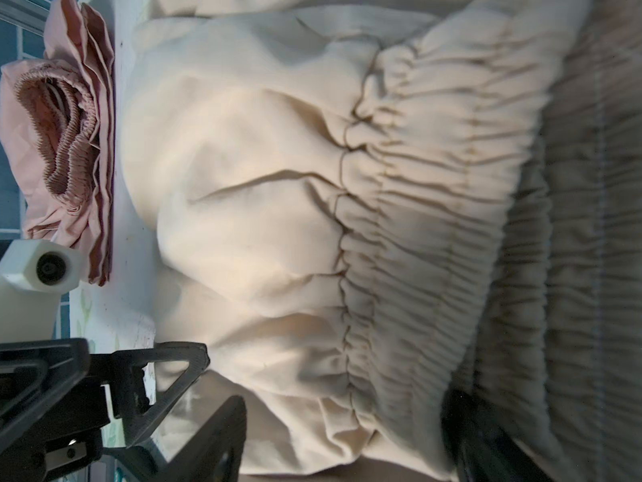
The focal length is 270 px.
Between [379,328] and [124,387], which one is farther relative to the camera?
[124,387]

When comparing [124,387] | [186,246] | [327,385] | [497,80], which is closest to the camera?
[497,80]

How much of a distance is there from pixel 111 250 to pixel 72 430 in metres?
0.234

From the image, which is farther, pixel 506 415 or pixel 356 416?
pixel 356 416

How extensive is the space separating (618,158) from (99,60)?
1.518 feet

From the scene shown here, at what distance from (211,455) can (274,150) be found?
0.089 meters

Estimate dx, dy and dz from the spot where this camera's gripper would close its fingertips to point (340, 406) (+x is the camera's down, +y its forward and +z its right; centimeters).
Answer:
(1.2, 1.9, 0.2)

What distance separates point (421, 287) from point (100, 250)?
410mm

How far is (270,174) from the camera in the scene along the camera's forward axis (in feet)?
0.355

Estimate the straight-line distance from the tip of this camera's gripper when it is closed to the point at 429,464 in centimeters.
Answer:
3.5

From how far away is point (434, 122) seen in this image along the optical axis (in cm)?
6.9

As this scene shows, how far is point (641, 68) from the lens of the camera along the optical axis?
0.208ft

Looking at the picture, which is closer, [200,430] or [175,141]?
[200,430]

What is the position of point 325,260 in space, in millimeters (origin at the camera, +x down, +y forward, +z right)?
(7, 102, 2)

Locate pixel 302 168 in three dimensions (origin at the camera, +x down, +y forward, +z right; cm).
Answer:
(-2.4, 9.7, -0.6)

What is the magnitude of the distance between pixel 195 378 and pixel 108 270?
26.0 cm

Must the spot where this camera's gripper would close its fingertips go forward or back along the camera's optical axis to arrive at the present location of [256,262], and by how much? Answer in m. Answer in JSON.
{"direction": "forward", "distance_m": 0.027}

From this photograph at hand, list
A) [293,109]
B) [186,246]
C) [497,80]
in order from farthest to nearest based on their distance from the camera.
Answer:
1. [186,246]
2. [293,109]
3. [497,80]

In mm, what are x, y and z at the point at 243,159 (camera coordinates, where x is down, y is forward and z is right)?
(-31, 115, -31)

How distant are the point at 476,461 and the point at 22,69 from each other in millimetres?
508

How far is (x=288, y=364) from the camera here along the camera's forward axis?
0.121 meters

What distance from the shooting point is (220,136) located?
12.2 cm

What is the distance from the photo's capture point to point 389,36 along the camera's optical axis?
3.06 inches

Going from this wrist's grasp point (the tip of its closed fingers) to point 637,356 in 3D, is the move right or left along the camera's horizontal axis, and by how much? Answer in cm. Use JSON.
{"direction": "right", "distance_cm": 8.5}

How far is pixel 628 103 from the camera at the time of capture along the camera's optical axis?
66 mm

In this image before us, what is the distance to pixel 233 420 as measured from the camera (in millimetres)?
87

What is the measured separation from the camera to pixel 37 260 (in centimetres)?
17.7
